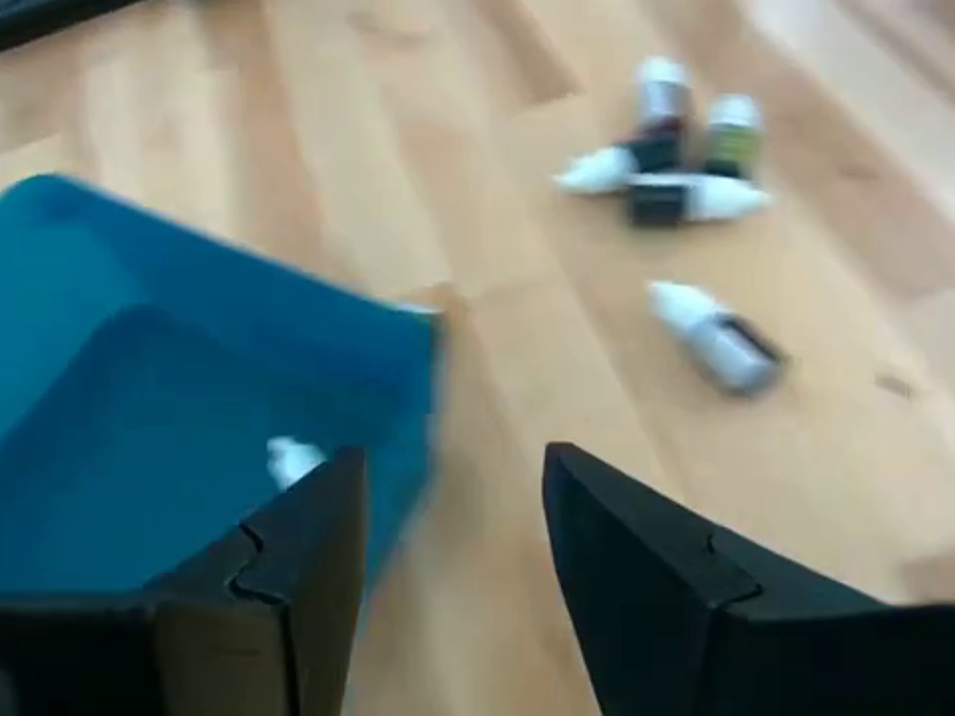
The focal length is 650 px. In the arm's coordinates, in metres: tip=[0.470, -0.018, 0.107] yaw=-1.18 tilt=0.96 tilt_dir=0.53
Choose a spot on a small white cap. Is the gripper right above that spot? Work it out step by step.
Small white cap: pixel (599, 172)
Where the gripper would land: (509, 618)
Gap right in the picture ~ 0.053 m
Gap up in the picture ~ 0.159 m
Picture right, in the arm's axes = (cos(yaw), sin(yaw)) = (cos(-1.18), sin(-1.18)) = (0.381, -0.925)
Picture up, in the arm's axes = (-sin(yaw), cos(yaw)) = (0.925, 0.381)
Move = gap right * picture right + gap up * picture up = 0.053 * (0.381, -0.925) + 0.159 * (0.925, 0.381) = (0.167, 0.012) m
Target = tip + move = (0.470, -0.018) + (0.167, 0.012) = (0.637, -0.006) m
Distance to move = sqrt(0.167**2 + 0.012**2) = 0.167 m
Lined up (within 0.02 m)? 0.167 >= 0.02, so no
